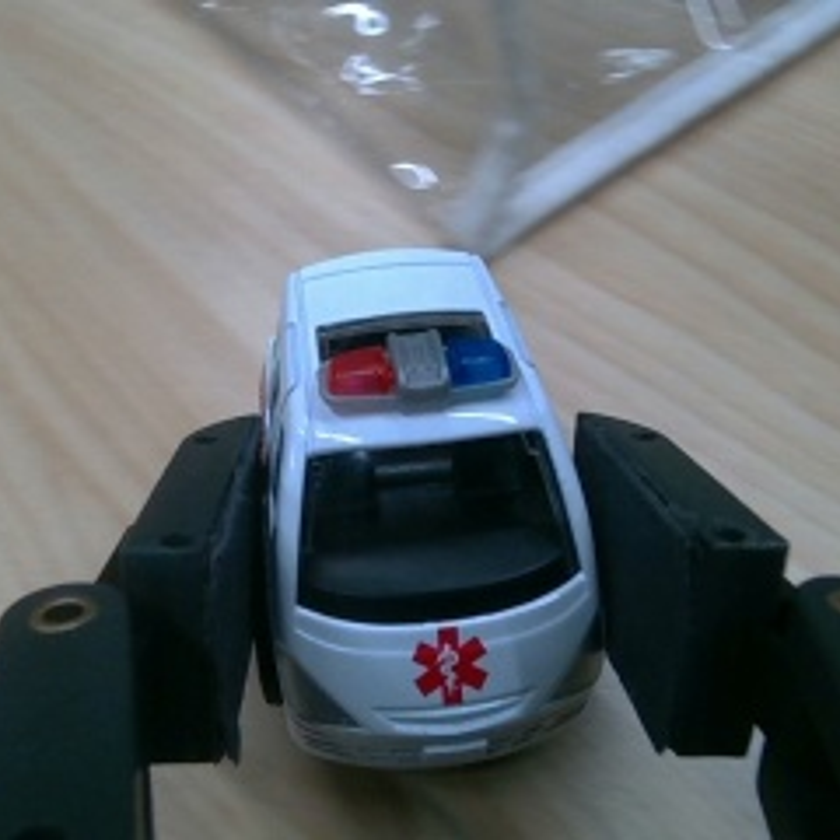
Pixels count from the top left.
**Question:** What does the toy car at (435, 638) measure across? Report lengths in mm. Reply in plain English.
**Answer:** Edge to edge, the toy car at (435, 638) spans 32 mm.

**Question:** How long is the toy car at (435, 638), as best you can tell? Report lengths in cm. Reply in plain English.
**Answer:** The physical length of the toy car at (435, 638) comes to roughly 6.0 cm.

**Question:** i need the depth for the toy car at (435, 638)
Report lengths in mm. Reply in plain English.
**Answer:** Measured from the camera, the toy car at (435, 638) is 73 mm away.

